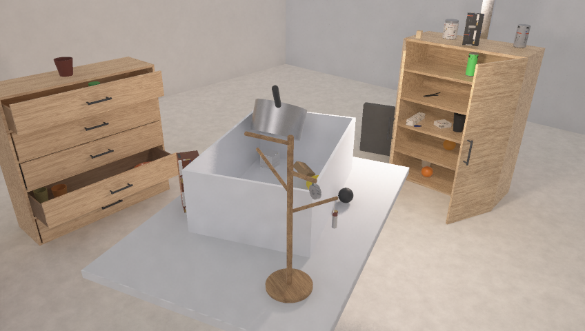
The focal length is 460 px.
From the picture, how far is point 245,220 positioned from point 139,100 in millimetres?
1453

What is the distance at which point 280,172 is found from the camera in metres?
1.821

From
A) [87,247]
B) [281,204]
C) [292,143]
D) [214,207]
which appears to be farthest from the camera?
[87,247]

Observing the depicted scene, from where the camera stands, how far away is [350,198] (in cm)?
159.7

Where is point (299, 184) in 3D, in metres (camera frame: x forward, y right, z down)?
(1.733, 0.027, 0.071)

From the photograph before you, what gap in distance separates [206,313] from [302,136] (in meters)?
0.893

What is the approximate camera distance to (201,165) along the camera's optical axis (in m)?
1.450

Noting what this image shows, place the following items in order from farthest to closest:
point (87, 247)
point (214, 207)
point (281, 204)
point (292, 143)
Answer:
point (87, 247) > point (214, 207) > point (281, 204) > point (292, 143)

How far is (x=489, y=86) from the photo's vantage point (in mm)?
2344

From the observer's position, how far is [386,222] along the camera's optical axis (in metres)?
2.687

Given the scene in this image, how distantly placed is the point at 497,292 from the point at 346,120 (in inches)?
45.51

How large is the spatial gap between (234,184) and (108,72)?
1.536 m

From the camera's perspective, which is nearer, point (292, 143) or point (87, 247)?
point (292, 143)

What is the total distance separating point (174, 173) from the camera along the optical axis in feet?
9.144

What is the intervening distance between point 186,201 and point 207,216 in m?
0.080

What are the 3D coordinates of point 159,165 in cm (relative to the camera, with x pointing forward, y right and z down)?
(268.0, -77.6, 0.2)

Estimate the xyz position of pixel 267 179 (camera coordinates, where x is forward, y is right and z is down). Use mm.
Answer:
(1764, -96, 54)

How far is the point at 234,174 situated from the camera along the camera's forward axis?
1.713m

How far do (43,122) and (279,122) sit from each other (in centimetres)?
125.3

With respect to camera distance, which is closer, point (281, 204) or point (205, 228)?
point (281, 204)

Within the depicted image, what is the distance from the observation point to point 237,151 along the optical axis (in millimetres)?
1711

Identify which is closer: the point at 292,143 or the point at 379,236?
the point at 292,143

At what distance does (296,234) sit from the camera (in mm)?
1328
